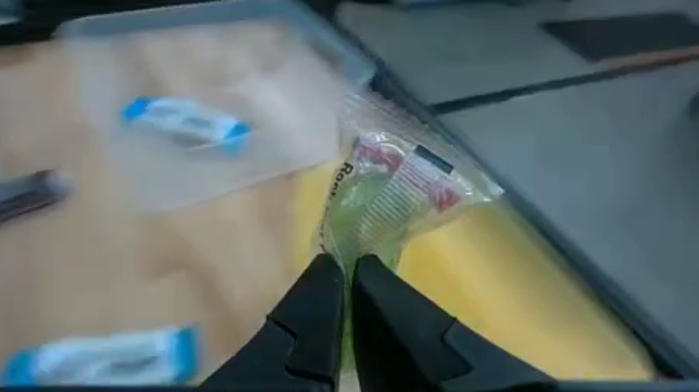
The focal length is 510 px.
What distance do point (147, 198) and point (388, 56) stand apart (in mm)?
2069

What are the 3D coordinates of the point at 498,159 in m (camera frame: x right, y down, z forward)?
(0.555, -0.137, 1.957)

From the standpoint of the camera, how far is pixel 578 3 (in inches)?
128.68

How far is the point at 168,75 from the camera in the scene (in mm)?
455

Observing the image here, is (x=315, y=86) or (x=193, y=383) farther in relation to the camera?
(x=315, y=86)

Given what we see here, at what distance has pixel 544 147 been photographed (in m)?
2.082

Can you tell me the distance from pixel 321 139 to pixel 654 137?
2333 millimetres

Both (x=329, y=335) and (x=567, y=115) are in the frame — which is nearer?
(x=329, y=335)

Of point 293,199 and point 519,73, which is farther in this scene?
point 519,73

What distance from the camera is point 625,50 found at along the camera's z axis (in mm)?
2858

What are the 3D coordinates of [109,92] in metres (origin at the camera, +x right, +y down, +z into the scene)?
(-0.205, -0.089, 0.418)

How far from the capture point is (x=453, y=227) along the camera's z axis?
37.0cm

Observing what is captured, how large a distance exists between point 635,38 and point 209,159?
10.718 ft

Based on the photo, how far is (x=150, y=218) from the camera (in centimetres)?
33.6

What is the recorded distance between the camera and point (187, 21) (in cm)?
51.6

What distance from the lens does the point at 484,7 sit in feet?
9.608

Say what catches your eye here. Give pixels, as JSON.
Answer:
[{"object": "small green candy", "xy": [386, 207]}]

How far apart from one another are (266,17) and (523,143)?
1.694m
